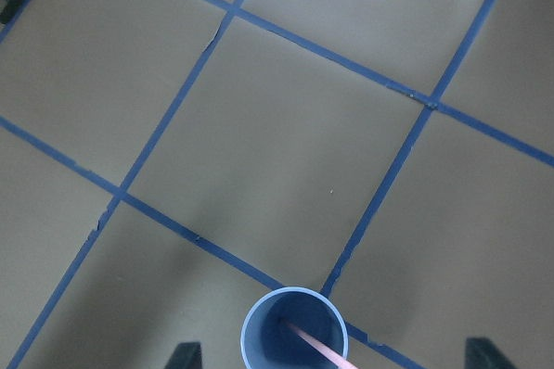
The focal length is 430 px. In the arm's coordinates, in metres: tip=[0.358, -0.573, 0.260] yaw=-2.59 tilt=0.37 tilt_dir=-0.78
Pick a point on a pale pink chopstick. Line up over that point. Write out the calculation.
Pale pink chopstick: at (343, 364)
Spot straight below the gripper: (337, 324)
Gap right in the image: about 0.003 m
Gap up in the image: about -0.025 m
Image right, in the arm's axes = (cos(yaw), sin(yaw)) = (cos(-2.59), sin(-2.59)) = (-0.852, -0.524)
Image up, in the arm's axes = (-sin(yaw), cos(yaw)) = (0.524, -0.852)
Move = gap right * image right + gap up * image up = 0.003 * (-0.852, -0.524) + (-0.025) * (0.524, -0.852) = (-0.016, 0.020) m
Target = tip + move = (0.358, -0.573) + (-0.016, 0.020) = (0.342, -0.553) m
Length of the move = sqrt((-0.016)^2 + 0.020^2) = 0.026 m
Lined up already (within 0.02 m)? 0.026 >= 0.02, so no
